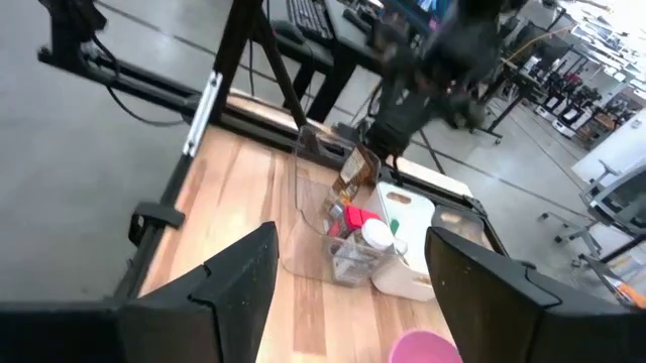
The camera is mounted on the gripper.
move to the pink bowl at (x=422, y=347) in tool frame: Right by 11.6 cm / down by 28.8 cm / forward by 22.3 cm.
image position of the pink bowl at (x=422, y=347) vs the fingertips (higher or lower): Lower.
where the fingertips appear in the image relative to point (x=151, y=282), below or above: Above.
